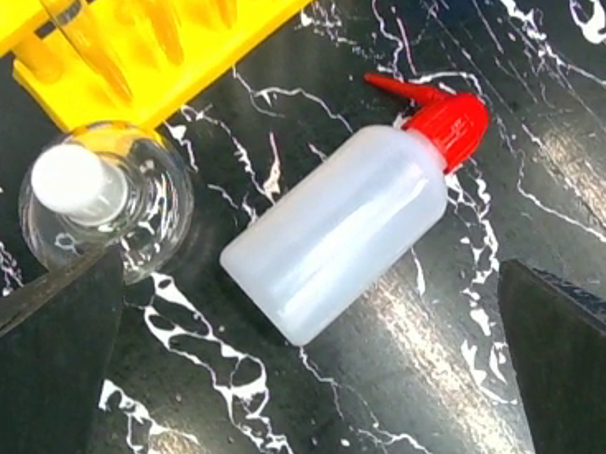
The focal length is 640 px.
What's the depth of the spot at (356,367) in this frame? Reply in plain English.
As far as I can tell, the spot at (356,367) is 33.0 cm from the camera.

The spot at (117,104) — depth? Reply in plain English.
From the lens, the spot at (117,104) is about 33.4 cm away.

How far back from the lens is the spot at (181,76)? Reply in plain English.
The range from the camera to the spot at (181,76) is 34.2 cm.

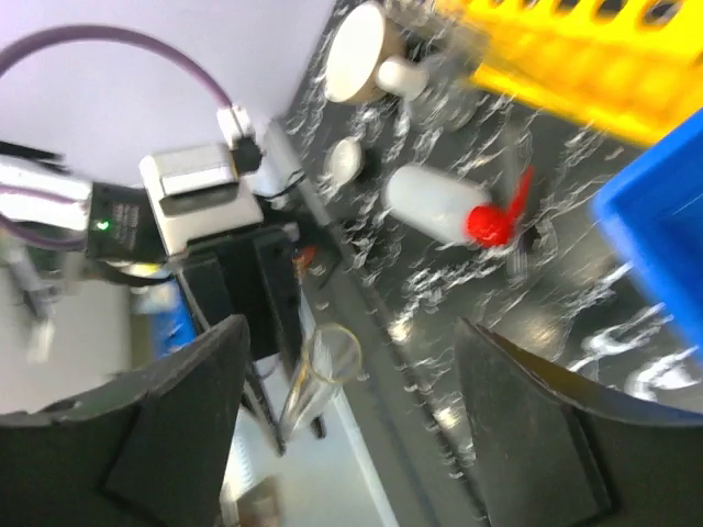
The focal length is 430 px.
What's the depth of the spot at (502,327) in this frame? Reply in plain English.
As far as I can tell, the spot at (502,327) is 40.1 cm from the camera.

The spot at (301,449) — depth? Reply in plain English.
From the lens, the spot at (301,449) is about 65.4 cm away.

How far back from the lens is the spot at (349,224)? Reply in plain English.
The range from the camera to the spot at (349,224) is 61.4 cm.

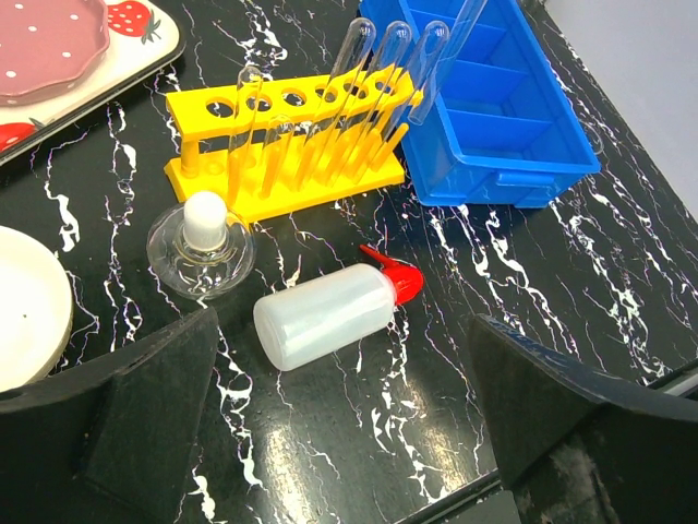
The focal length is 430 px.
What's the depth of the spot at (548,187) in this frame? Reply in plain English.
As far as I can tell, the spot at (548,187) is 48.4 cm from the camera.

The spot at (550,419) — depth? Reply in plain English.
From the lens, the spot at (550,419) is about 9.1 cm away.

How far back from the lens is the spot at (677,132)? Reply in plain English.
The range from the camera to the spot at (677,132) is 69.9 cm.

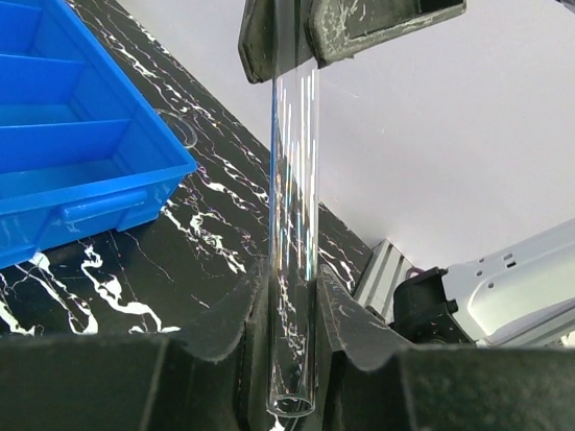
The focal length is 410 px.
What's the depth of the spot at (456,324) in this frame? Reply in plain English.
As far as I can tell, the spot at (456,324) is 37.2 cm from the camera.

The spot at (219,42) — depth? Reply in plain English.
From the lens, the spot at (219,42) is about 72.8 cm away.

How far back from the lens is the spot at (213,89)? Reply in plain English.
The range from the camera to the spot at (213,89) is 72.3 cm.

